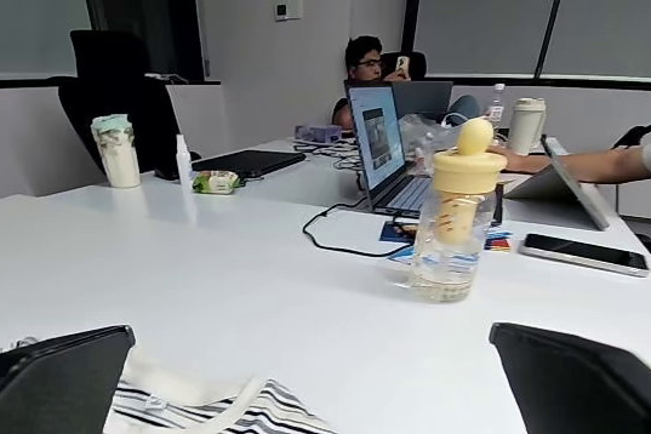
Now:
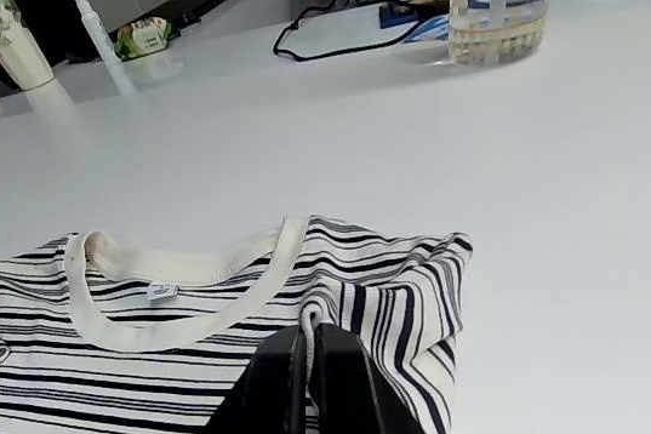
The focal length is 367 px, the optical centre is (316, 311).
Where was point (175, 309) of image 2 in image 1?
[159, 418]
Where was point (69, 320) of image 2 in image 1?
hidden
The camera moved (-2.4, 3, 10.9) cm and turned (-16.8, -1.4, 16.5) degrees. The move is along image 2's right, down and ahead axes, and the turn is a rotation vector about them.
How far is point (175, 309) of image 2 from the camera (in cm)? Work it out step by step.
Same point in image 1: (159, 418)
Lens distortion: small
With the camera's turn undone = (159, 418) rotated by (16.8, 1.4, -16.5) degrees = (197, 344)
Shift in y = 344 − 309 = 35 px
Pixels from centre = 344 − 311 = 33 px
Depth = (focal length × move down − pixels from centre × move ahead) / shift = (367 × 3 − 33 × 10.9) / 35 = (1101 − 359.7) / 35 = 741.3 / 35 = 21.2 cm
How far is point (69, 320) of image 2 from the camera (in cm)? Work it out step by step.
Same point in image 1: hidden, so can't triangulate
Estimated depth ≈ 21.4 cm
